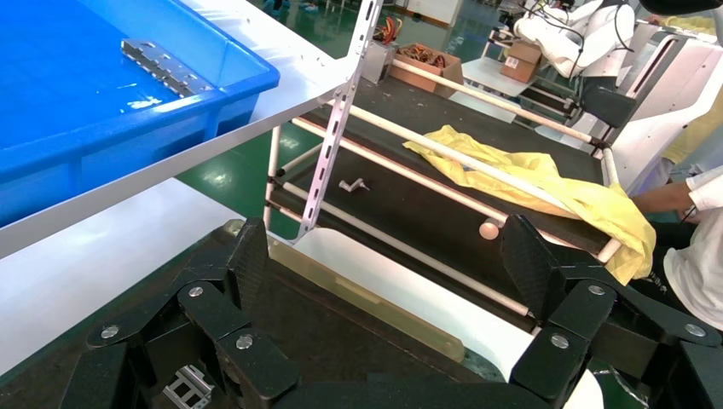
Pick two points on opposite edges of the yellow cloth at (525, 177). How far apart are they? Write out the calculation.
Real size ≈ 69.4 cm
Edge pixels: (441, 127), (652, 253)
Apparent size = √((652 − 441)² + (253 − 127)²) = 246 px
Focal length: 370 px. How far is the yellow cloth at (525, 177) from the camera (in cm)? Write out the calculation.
Depth = focal length × real size / apparent size = 370 × 69.4 / 246 = 104.4 cm
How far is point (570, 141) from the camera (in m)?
1.696
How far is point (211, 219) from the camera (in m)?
0.810
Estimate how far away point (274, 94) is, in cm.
47.7
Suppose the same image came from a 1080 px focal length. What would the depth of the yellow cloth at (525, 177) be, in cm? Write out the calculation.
Depth = focal length × real size / apparent size = 1080 × 69.4 / 246 = 304.7 cm
